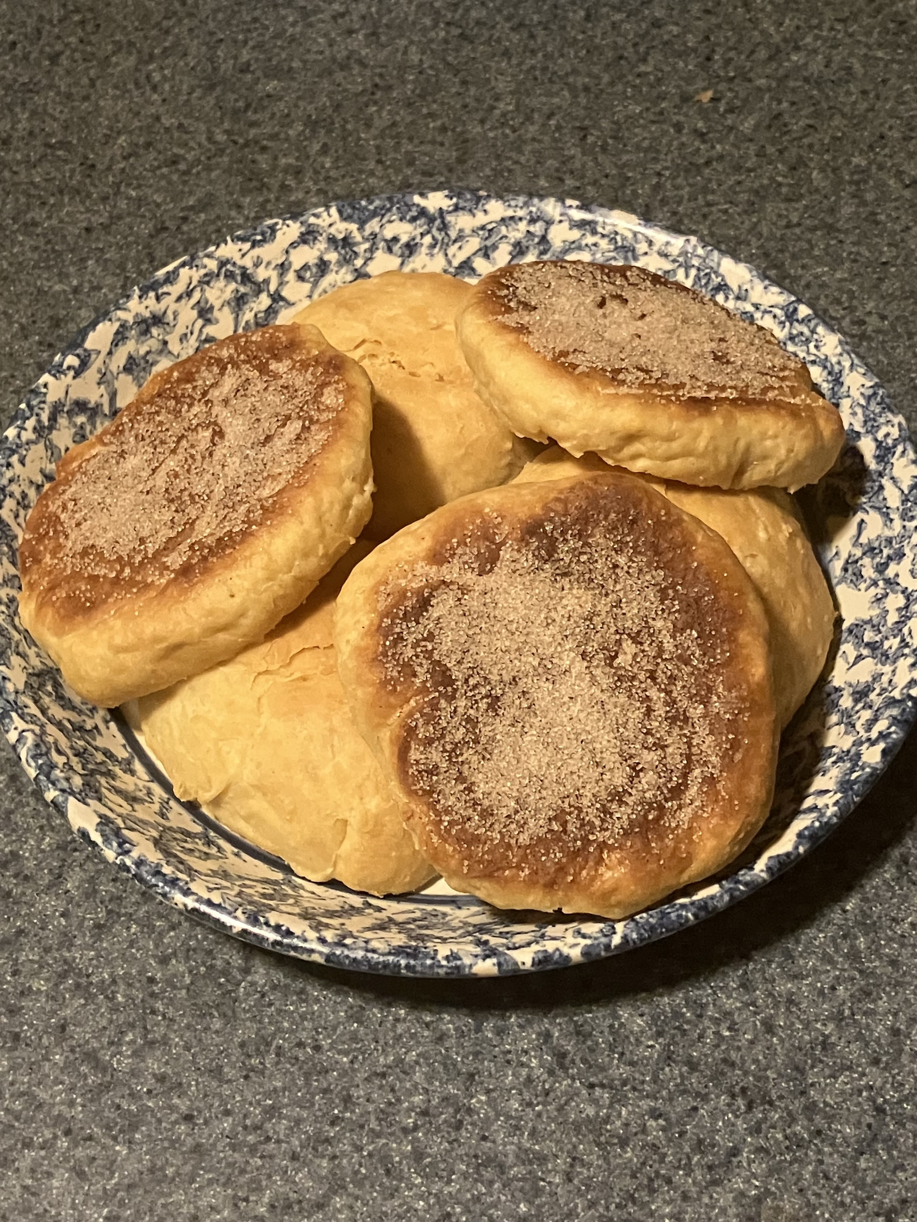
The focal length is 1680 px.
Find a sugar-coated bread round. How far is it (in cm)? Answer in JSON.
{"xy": [562, 692], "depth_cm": 36.7}
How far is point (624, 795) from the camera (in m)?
0.364
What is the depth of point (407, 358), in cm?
43.6
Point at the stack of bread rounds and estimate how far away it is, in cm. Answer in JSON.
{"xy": [479, 585], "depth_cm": 37.6}
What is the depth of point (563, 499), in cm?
38.0
